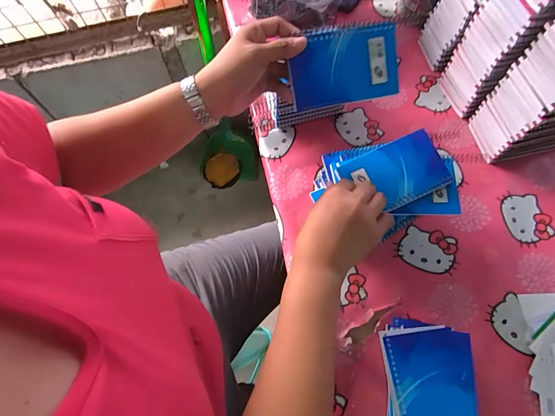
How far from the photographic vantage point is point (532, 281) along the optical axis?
0.470m

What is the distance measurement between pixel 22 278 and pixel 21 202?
56 mm

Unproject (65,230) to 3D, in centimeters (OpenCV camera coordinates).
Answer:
(-15.3, 1.6, 23.3)

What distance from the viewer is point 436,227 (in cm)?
50.4

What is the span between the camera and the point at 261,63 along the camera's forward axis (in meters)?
0.342

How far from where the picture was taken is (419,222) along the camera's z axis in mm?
506

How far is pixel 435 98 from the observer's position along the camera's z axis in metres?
0.595

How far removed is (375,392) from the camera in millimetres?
422

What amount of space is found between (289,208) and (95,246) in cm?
32.1

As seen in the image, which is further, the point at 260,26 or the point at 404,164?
the point at 404,164

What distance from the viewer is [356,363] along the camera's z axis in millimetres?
436

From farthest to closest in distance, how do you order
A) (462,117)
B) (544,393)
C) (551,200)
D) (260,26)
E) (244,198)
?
(244,198) > (462,117) > (551,200) > (544,393) > (260,26)

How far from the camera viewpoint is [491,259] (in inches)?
19.07

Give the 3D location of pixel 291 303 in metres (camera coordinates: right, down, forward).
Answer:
(0.014, 0.096, 0.321)

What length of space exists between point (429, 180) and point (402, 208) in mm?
49

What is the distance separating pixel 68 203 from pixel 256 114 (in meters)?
0.335

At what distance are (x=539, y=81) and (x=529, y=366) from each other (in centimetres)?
38.1

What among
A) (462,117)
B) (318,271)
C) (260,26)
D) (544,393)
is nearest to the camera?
(318,271)

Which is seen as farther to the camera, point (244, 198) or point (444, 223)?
point (244, 198)

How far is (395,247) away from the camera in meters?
0.495

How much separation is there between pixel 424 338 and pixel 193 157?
1.177 meters

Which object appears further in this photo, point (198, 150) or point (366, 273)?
point (198, 150)

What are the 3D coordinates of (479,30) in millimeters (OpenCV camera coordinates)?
(312, -274, 493)
